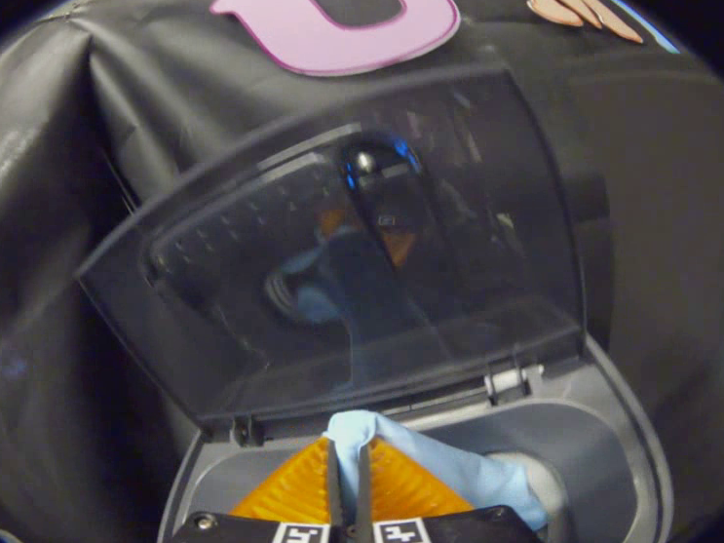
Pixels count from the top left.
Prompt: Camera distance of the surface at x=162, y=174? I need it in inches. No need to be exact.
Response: 14 in

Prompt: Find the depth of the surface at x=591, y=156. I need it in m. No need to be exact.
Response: 0.31 m

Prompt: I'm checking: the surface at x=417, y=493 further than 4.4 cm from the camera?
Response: Yes

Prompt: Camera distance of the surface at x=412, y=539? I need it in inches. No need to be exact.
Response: 2 in

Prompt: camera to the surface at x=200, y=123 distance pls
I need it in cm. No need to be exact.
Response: 34 cm

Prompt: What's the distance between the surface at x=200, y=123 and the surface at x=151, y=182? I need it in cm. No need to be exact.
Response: 11 cm

